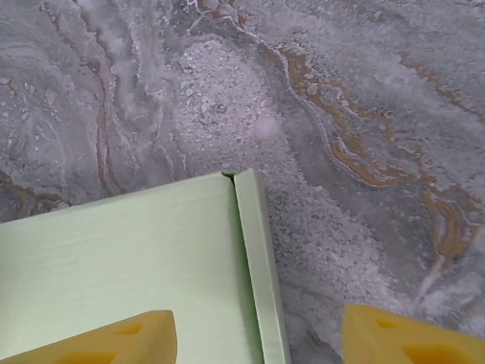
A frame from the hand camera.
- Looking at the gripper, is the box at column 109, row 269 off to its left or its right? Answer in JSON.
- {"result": "left"}
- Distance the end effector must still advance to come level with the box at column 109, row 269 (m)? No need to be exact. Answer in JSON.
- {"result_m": 0.05}
